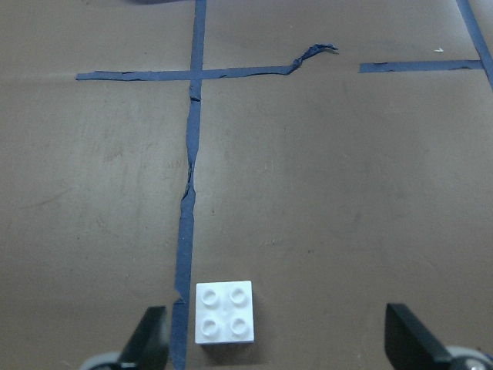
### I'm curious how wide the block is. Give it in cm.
3.1cm

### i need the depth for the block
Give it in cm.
19.9cm

